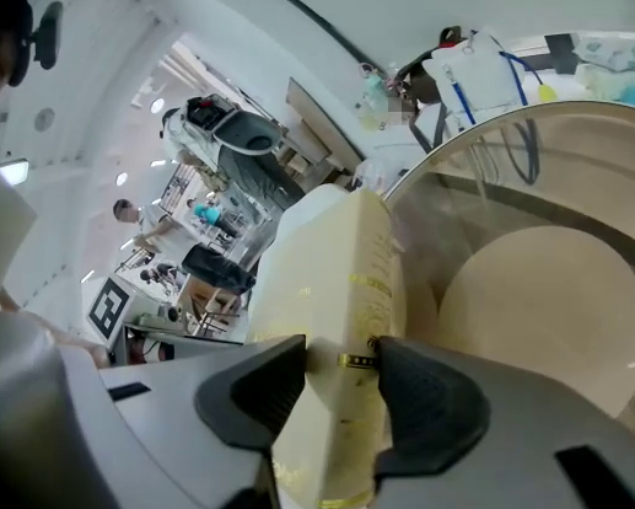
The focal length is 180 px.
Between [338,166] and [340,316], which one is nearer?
[340,316]

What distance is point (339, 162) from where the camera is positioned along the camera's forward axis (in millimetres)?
1925

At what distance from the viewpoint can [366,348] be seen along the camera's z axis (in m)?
0.094

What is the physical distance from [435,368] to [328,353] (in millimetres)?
58

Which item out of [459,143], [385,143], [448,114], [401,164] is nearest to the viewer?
[459,143]

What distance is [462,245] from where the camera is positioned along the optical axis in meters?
0.359

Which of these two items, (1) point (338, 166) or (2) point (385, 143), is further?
(1) point (338, 166)

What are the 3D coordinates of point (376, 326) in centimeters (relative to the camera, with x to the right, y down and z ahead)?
(3.2, 4.1, 9.8)

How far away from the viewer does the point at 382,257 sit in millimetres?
110

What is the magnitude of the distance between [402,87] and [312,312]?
90.3 centimetres

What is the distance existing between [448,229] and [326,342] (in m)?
0.392

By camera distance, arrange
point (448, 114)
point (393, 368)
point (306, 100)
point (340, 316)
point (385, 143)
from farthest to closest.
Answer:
point (306, 100), point (385, 143), point (448, 114), point (340, 316), point (393, 368)

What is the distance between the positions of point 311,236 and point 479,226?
42.9cm

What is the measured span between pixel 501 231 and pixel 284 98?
2076 mm

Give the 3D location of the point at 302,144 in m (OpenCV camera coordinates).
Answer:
(-0.201, -1.290, 2.007)

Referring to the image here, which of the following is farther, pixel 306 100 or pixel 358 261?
pixel 306 100

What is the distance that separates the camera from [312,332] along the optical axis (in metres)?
0.109

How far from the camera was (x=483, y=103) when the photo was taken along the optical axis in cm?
27.5

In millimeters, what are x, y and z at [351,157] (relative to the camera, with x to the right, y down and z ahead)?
(282, -837, 1474)

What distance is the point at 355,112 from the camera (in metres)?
0.862

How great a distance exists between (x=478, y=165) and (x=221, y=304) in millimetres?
3070

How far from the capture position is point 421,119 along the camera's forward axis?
541 mm

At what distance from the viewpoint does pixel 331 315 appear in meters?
0.105
